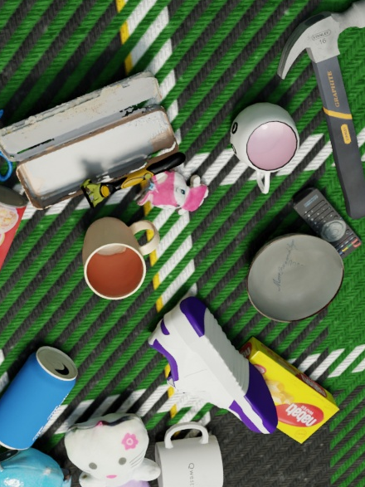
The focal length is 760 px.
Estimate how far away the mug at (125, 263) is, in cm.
104.2
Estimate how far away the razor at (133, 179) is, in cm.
101.2
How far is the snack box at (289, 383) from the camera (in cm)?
123.8
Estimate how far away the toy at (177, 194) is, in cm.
105.6
